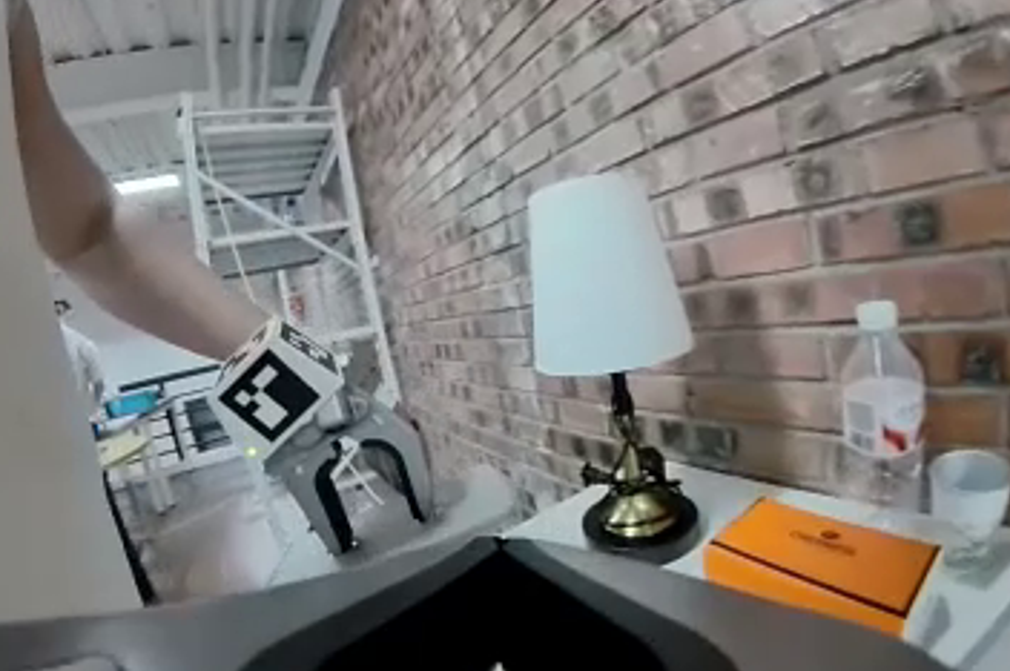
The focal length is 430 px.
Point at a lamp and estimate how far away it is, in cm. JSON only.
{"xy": [606, 296], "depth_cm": 23.1}
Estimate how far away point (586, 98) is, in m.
0.377
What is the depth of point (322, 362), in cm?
27.3
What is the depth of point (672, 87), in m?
0.305
